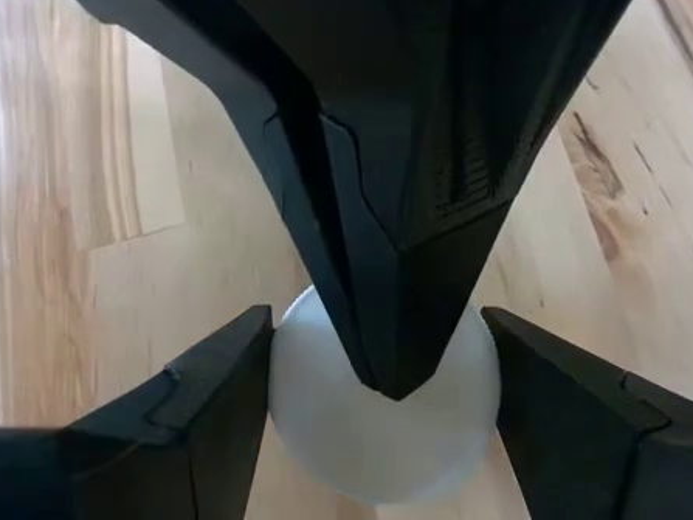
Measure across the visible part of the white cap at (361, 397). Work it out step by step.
True span: about 4.2 cm
Opposite edges: (269, 388), (496, 411)
Apparent span = sqrt((496 - 269)^2 + (411 - 388)^2) = 228 px
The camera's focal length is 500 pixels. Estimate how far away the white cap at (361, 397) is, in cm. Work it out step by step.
Depth = focal length * true span / apparent span = 500 * 4.2 / 228 = 9.2 cm
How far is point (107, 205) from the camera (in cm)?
18.3
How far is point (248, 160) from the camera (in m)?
0.178
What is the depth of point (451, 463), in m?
0.091
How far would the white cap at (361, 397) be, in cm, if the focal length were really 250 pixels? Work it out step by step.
Depth = focal length * true span / apparent span = 250 * 4.2 / 228 = 4.6 cm
